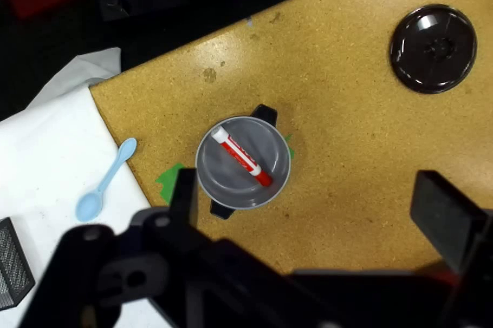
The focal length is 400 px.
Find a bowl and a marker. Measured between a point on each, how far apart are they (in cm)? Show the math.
Bowl: at (229, 179), depth ≈ 57.5 cm
Marker: at (241, 156), depth ≈ 52.4 cm
Difference in the image plane ≈ 4.0 cm
Depth difference = 57.5 − 52.4 = 5.1 cm
Distance = √(difference in the image plane² + depth difference²) = √(4.0² + 5.1²) = 6.5 cm
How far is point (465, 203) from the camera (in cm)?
12.9
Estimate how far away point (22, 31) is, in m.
1.258
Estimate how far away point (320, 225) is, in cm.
59.5
